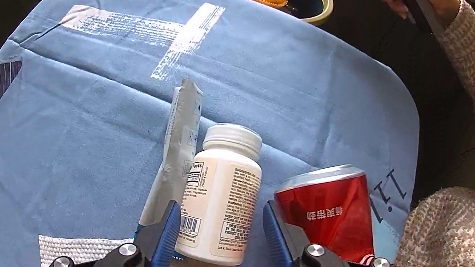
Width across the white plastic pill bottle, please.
4 cm
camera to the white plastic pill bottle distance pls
12 cm
